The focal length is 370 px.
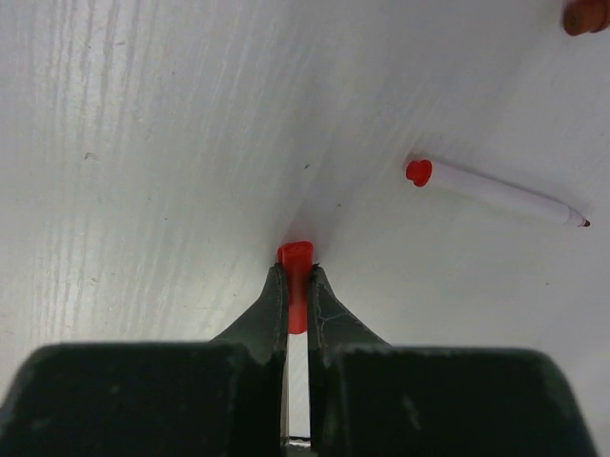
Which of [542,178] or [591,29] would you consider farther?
[542,178]

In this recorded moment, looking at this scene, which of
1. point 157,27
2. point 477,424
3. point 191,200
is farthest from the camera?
point 191,200

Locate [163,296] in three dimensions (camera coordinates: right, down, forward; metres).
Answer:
(-0.058, 0.028, 0.153)

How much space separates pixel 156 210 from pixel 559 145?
14.8cm

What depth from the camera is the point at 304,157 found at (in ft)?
0.41

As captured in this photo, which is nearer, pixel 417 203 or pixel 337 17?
pixel 337 17

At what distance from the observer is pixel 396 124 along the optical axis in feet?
0.40

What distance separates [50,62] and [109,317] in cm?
10.0

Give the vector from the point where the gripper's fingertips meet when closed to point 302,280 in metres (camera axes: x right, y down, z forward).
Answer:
(0.001, 0.002, -0.010)

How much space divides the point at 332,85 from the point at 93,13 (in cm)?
6.7

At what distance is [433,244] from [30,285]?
0.16 meters

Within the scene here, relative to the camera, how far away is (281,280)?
12.4 centimetres

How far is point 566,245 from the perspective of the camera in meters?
0.17

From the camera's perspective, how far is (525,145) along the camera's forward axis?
0.13 m

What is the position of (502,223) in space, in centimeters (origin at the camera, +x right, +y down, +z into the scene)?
(8.2, -0.3, 15.3)

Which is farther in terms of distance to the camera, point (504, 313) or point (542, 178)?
point (504, 313)

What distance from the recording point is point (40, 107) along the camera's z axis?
107 mm

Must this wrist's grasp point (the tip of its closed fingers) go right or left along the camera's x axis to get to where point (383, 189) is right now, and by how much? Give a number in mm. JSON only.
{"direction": "right", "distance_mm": 31}

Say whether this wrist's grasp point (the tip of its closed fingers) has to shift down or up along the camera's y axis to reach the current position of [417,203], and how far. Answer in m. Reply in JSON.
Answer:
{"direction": "up", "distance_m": 0.027}

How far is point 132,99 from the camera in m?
0.11

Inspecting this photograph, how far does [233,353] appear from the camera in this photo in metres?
0.04

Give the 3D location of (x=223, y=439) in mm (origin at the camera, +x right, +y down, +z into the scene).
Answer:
(-7, 18, 32)

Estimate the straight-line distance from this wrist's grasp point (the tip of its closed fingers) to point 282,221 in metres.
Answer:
0.02

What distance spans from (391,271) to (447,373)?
5.13 inches

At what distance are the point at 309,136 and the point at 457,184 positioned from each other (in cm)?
5.7

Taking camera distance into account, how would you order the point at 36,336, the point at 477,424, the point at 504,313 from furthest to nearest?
the point at 504,313 → the point at 36,336 → the point at 477,424

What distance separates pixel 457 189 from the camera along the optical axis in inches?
5.36
